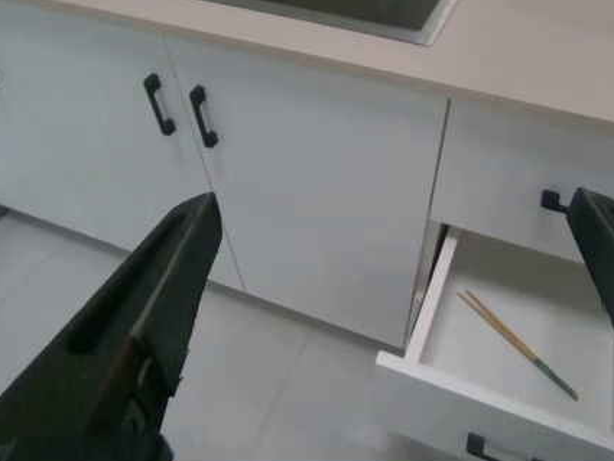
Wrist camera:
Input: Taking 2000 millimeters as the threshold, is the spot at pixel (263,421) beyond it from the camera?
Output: No.
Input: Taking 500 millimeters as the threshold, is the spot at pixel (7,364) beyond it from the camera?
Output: Yes.
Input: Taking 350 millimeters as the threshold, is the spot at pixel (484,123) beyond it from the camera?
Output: Yes.
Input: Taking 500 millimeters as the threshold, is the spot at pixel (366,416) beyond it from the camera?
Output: Yes.
